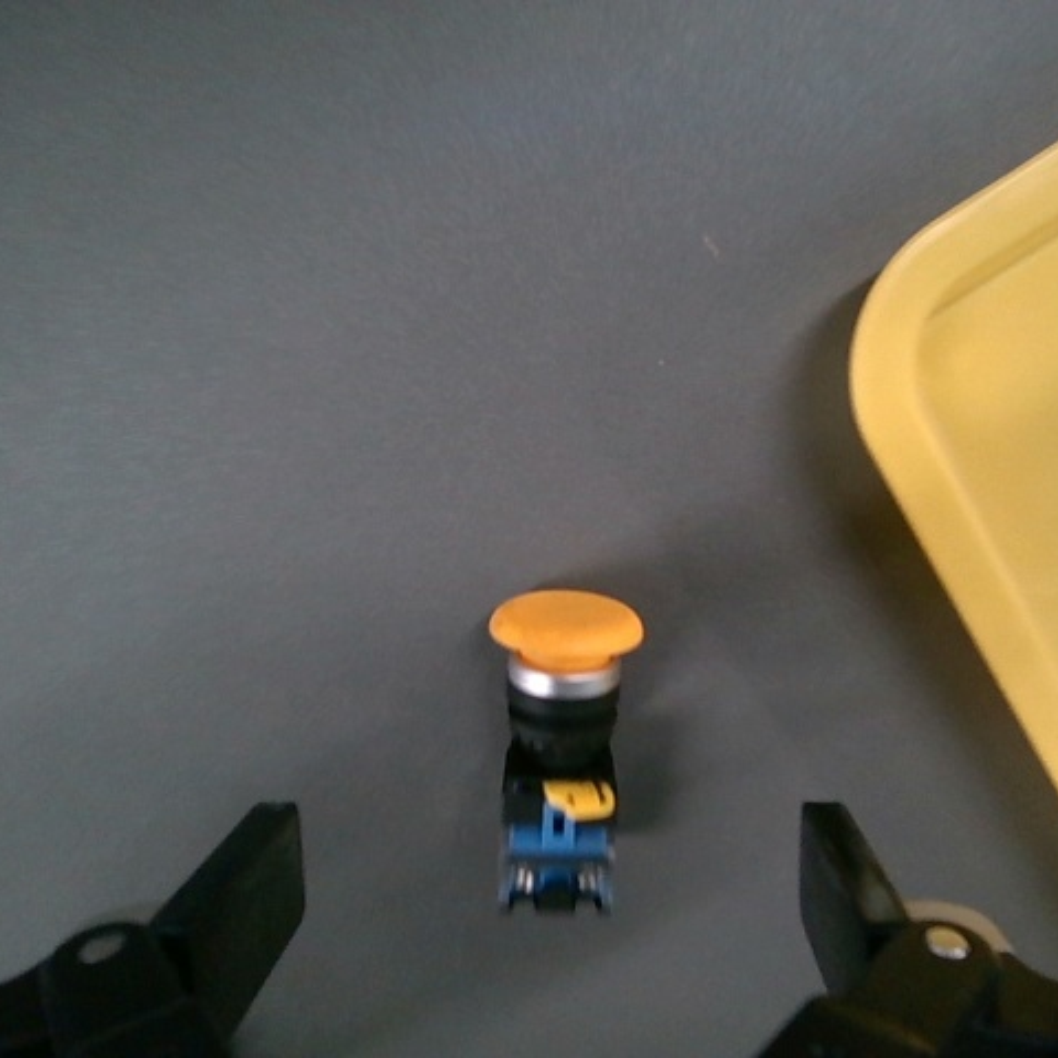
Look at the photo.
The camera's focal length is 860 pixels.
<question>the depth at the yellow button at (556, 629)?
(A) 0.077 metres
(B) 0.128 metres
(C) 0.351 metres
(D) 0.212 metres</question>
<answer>D</answer>
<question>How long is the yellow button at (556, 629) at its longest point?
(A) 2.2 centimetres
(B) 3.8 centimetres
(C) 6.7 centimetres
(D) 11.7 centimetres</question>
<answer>B</answer>
